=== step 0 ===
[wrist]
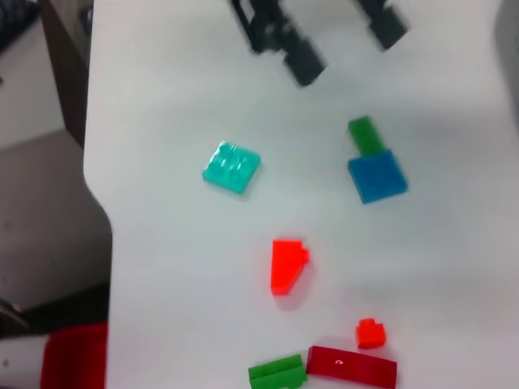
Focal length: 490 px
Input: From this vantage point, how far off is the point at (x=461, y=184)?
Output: 33.6 cm
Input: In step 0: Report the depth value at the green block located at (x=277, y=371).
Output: 27.6 cm
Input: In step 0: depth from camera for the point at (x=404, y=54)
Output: 39.5 cm
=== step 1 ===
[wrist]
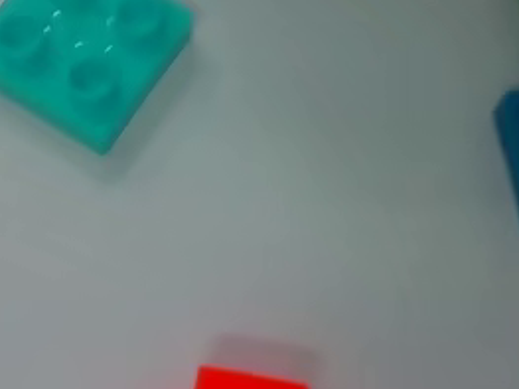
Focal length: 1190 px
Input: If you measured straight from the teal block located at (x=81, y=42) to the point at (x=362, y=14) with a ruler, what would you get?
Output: 5.8 cm
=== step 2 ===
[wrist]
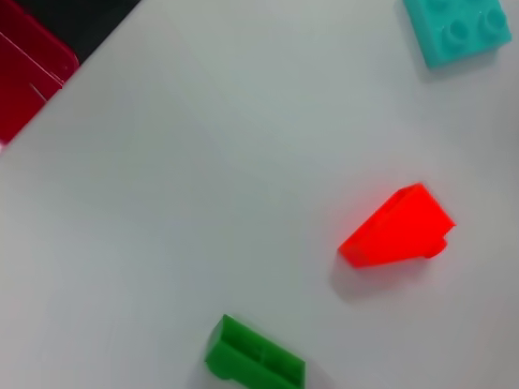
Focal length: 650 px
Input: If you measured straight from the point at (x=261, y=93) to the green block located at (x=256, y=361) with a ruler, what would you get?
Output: 9.1 cm
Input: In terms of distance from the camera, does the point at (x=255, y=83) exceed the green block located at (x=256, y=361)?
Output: yes
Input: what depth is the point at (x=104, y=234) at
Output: 20.5 cm
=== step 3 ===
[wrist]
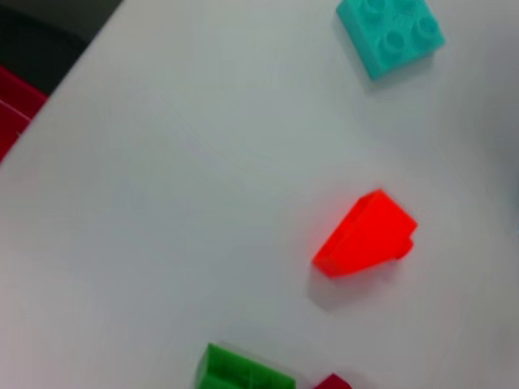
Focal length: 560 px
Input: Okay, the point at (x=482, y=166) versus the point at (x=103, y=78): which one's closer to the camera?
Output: the point at (x=103, y=78)
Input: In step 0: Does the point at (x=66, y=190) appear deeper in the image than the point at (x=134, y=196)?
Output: yes
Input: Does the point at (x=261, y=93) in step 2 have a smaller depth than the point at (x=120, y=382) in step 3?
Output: no
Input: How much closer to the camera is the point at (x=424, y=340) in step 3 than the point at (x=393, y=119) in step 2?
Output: 3.2 cm
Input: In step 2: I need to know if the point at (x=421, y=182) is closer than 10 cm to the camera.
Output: no
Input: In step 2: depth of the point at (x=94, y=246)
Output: 20.3 cm
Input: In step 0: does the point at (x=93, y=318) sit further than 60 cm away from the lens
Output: yes
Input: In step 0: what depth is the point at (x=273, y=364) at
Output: 28.5 cm
